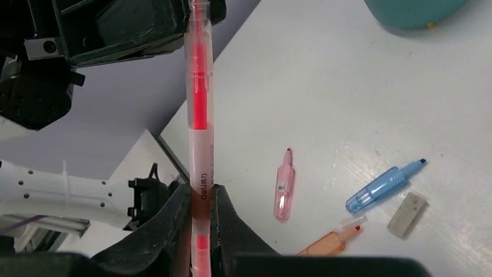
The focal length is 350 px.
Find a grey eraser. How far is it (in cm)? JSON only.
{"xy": [414, 203], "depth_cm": 41.5}
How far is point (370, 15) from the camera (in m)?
0.57
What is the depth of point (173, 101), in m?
0.85
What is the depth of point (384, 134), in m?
0.48
